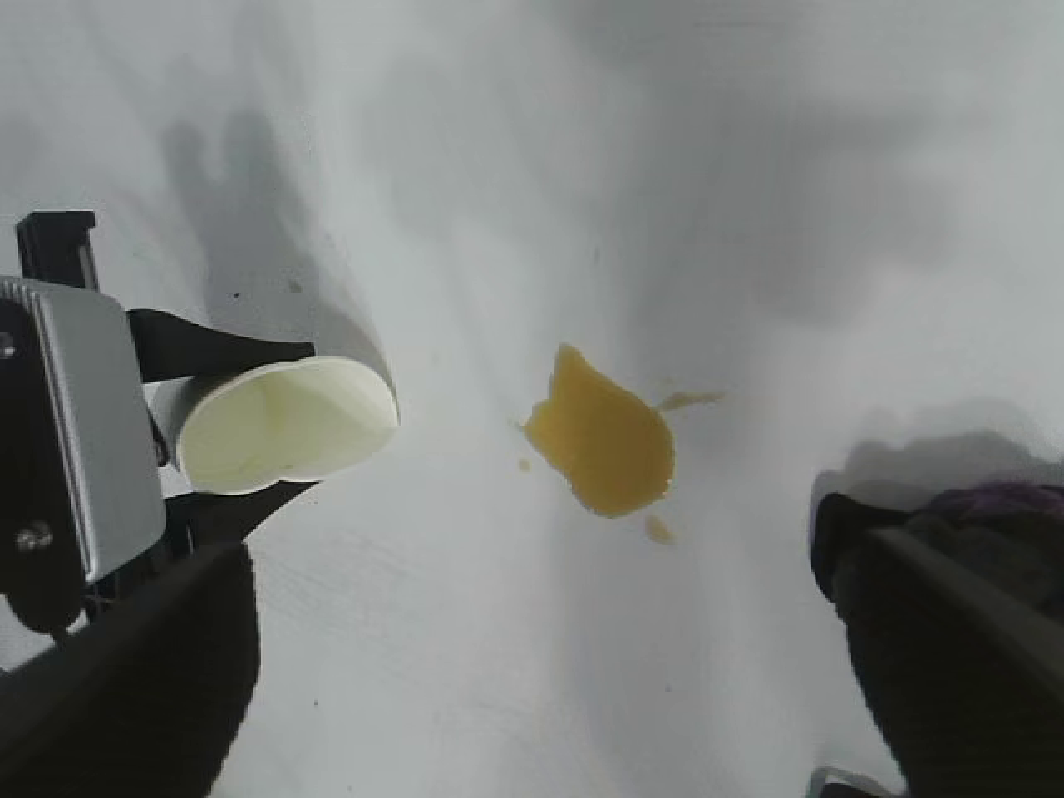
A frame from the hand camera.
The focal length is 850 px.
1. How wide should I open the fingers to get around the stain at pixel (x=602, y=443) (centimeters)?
5.2 centimeters
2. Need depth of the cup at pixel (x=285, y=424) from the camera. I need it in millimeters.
289 millimeters
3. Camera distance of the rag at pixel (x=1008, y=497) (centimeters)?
21.0 centimeters
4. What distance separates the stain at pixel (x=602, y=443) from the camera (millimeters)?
290 millimeters
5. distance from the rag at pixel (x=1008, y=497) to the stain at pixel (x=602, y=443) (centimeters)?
12.2 centimeters
